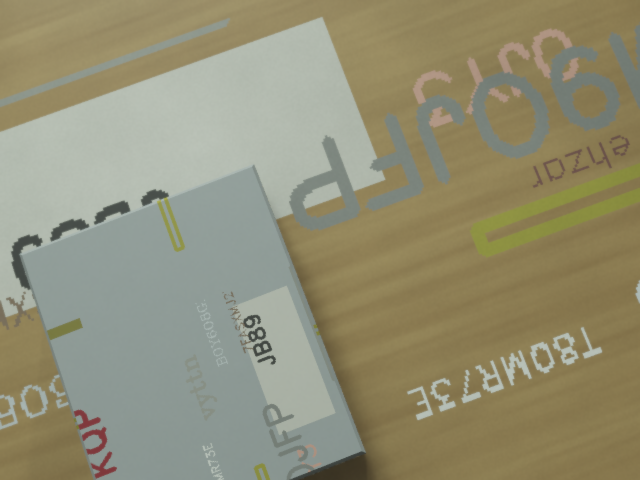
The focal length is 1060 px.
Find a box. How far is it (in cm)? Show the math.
Location: (191, 342)
Endpoints: (68, 402), (310, 309)
Size in pixels = sqrt((310 - 68)^2 + (402 - 309)^2) = 259 px
Physical size ≈ 6.7 cm
Depth = focal length * physical size / size in pixels = 1060 * 6.7 / 259 = 27.4 cm
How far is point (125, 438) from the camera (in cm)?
27.4
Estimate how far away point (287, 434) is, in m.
0.272
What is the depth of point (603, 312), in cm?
30.3
